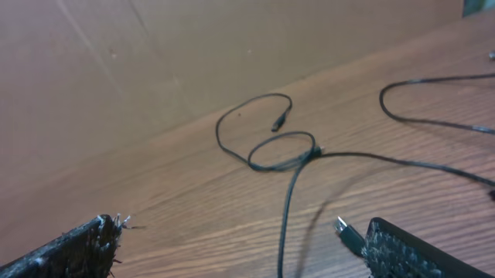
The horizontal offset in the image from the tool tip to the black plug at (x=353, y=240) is 0.11 m to the right.
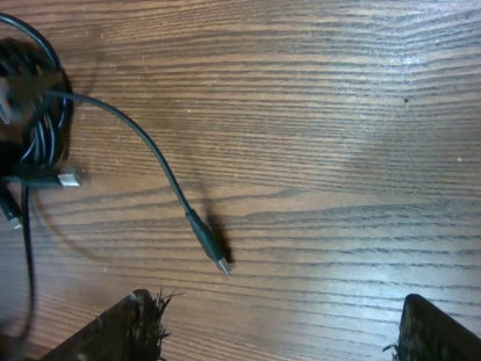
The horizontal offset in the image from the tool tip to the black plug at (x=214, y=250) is 0.05 m to the left.
